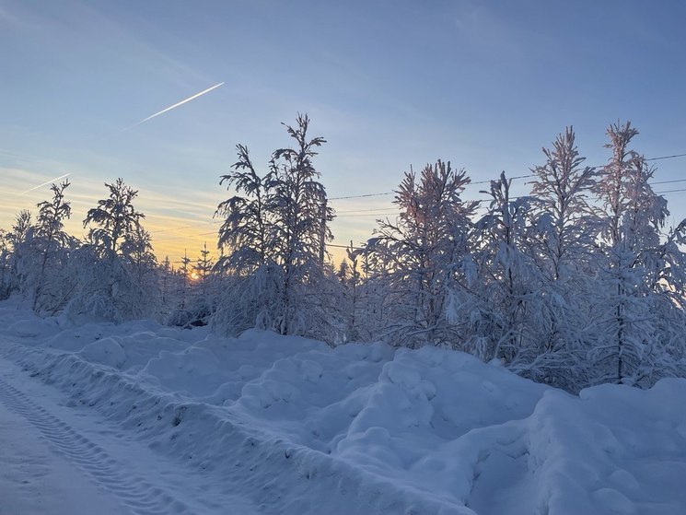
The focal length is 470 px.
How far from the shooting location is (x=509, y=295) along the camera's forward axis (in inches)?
393

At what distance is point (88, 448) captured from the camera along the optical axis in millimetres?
5870

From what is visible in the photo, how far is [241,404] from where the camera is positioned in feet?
25.0

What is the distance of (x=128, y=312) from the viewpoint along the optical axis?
2135 centimetres

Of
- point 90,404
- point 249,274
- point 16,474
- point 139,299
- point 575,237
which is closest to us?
point 16,474

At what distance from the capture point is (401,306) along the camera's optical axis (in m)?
11.3

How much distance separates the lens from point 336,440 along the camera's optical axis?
624 cm

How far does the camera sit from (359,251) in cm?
1171

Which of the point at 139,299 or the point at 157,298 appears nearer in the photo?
the point at 139,299

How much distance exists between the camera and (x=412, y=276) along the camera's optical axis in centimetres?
1128

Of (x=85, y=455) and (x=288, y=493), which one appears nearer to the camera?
(x=288, y=493)

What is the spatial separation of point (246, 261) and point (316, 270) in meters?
2.14

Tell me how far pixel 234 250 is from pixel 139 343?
3.79 m

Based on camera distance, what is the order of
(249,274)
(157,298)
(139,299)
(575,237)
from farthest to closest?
(157,298) → (139,299) → (249,274) → (575,237)

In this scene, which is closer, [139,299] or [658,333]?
[658,333]

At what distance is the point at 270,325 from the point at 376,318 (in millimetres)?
3127

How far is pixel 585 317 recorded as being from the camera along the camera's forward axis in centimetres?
1022

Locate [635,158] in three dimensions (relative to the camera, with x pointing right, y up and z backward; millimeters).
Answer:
(11767, 3959, -18723)

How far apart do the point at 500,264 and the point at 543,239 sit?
1229 millimetres

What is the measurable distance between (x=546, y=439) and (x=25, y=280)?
33.4 meters

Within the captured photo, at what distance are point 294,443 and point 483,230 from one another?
6.24m

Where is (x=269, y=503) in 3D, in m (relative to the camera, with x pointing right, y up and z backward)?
(-0.73, -2.44, -4.62)

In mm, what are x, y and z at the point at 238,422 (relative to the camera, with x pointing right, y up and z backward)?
(-1446, -2271, -6423)
